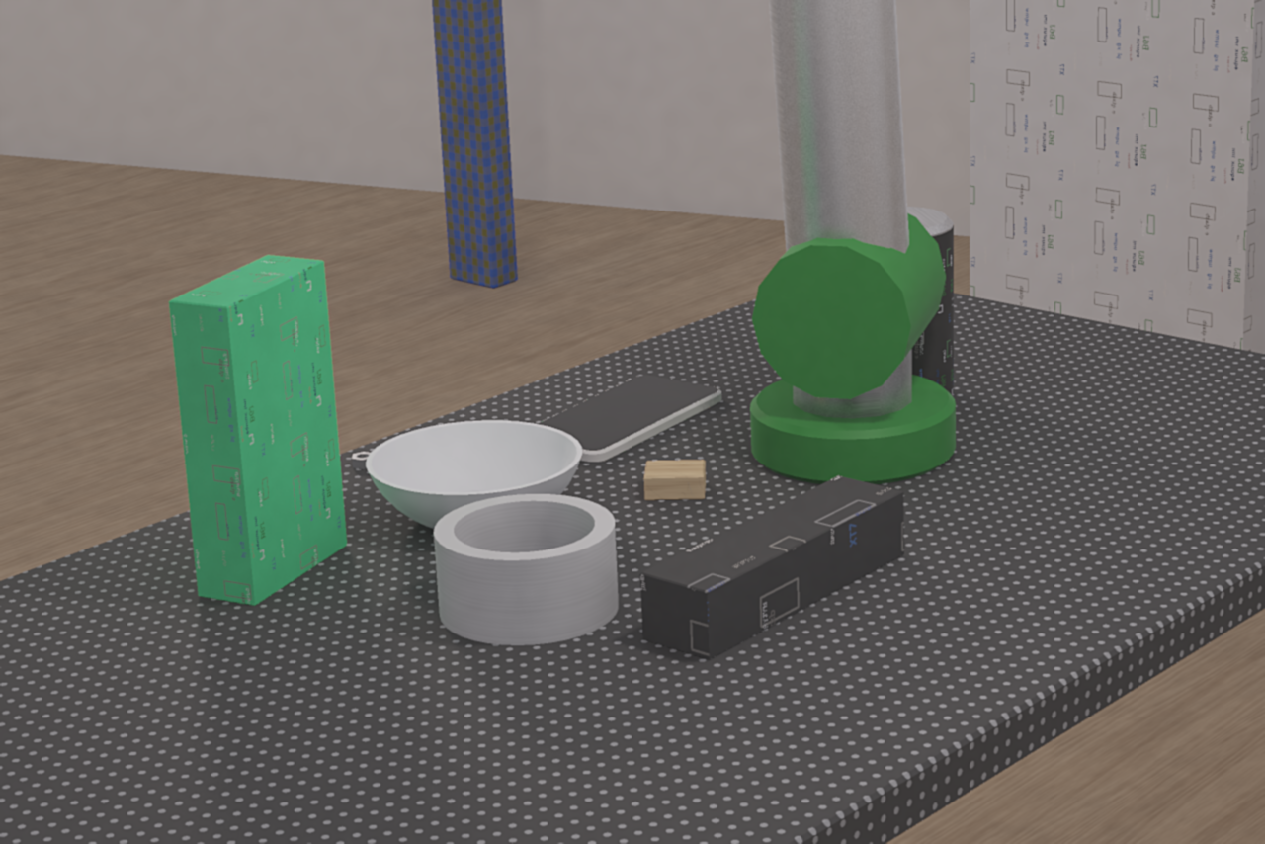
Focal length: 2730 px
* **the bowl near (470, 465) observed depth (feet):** 5.4
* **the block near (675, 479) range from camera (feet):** 5.3
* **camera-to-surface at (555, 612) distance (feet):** 4.7
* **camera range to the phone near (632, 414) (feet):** 5.7
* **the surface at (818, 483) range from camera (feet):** 5.4
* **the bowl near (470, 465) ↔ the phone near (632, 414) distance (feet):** 0.5
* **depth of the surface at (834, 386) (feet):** 5.3
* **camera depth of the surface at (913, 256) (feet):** 5.4
